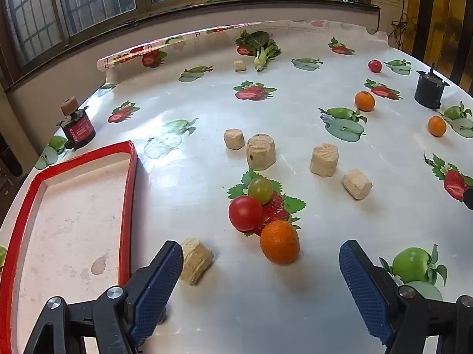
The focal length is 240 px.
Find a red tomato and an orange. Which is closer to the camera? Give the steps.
Red tomato: at (245, 209), depth ≈ 21.0 cm
Orange: at (279, 244), depth ≈ 17.9 cm
Comparison: 17.9 < 21.0
Closer to the camera: orange
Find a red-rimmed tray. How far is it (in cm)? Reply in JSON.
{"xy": [96, 173], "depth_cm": 28.8}
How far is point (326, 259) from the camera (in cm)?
19.8
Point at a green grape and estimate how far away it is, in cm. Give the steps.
Position in the image: (260, 187)
Opposite edges: (250, 182), (271, 196)
Size in pixels = sqrt((271 - 250)^2 + (196 - 182)^2) = 25 px
True size ≈ 2.5 cm
Distance = focal length * true size / size in pixels = 240 * 2.5 / 25 = 24.0 cm
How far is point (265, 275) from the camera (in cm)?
19.1
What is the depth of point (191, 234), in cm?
22.2
